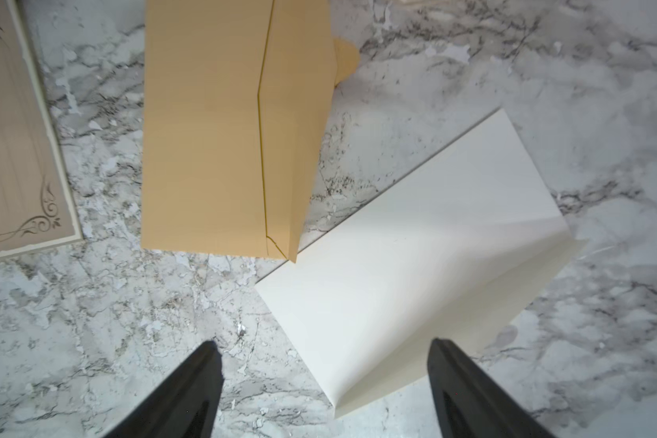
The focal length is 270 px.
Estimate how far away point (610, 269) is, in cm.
20.3
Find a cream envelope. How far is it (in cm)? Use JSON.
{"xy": [411, 259], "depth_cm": 20.0}
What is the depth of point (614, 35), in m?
0.194
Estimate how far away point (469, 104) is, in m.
0.195
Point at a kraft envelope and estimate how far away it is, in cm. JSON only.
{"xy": [205, 116], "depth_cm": 19.1}
